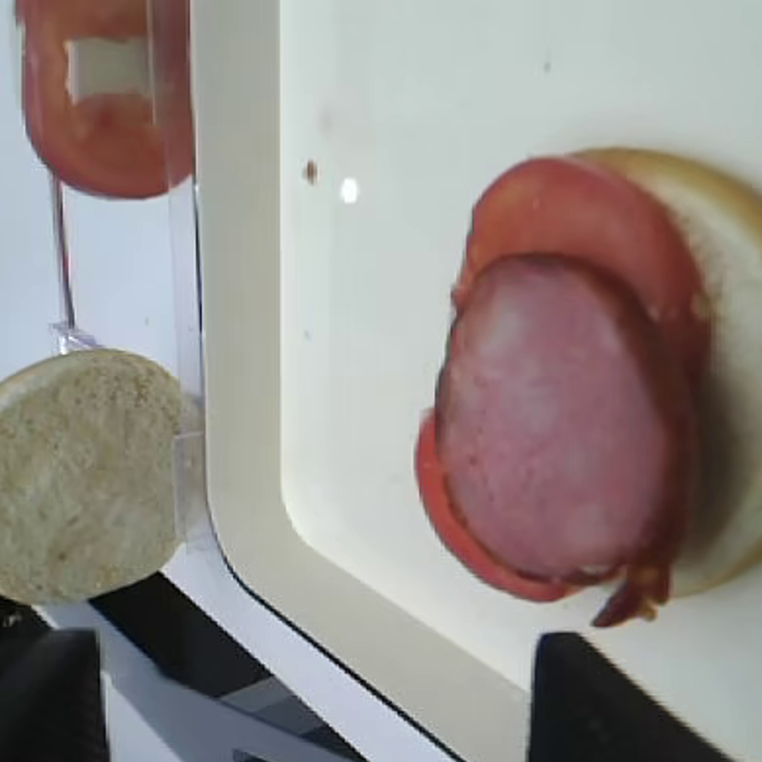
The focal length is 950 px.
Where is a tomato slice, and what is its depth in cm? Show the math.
Position in the image: (102, 142)
Opposite edges: (23, 101), (188, 95)
Apparent span = sqrt((188 - 23)^2 + (101 - 95)^2) = 165 px
Physical span ≈ 4.7 cm
Distance from the camera = focal length * physical span / apparent span = 950 * 4.7 / 165 = 27.1 cm
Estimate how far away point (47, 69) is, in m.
0.273
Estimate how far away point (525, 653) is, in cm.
24.1
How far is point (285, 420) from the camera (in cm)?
31.3
